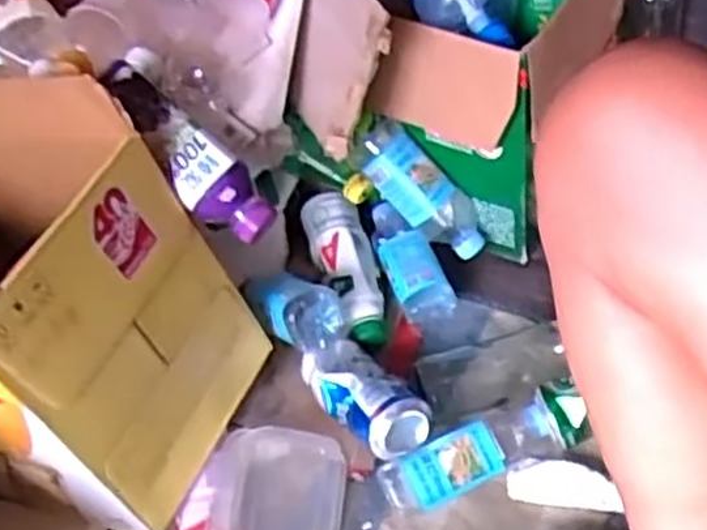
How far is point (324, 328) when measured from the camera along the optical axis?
33.29 inches

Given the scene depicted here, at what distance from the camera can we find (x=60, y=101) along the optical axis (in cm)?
73.1

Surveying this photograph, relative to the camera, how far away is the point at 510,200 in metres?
0.894

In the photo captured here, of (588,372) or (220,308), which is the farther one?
(220,308)

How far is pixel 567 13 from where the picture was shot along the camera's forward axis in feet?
2.704

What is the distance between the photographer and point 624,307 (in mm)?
432

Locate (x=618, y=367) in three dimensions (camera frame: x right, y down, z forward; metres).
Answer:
(0.141, 0.055, 0.444)

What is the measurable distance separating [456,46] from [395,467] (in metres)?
0.394

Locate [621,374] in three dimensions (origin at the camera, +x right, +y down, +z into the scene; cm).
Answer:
(14.3, 5.8, 44.5)

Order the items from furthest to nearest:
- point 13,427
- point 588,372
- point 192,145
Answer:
point 192,145, point 13,427, point 588,372

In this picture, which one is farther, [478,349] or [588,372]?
[478,349]

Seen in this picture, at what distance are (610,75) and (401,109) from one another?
47.9 centimetres

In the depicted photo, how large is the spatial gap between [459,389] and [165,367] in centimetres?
27.9

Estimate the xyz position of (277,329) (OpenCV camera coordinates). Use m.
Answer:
(-0.074, 0.065, 0.876)

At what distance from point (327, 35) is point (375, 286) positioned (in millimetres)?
259

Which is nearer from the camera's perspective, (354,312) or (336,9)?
(336,9)

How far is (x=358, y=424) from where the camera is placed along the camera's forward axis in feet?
2.679

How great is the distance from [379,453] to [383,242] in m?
0.257

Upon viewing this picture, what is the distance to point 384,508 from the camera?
32.03 inches

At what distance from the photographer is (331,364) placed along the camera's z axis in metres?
0.826

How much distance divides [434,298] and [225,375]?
226 mm

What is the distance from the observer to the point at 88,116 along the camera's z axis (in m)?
0.722

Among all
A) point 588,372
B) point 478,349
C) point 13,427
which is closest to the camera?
point 588,372
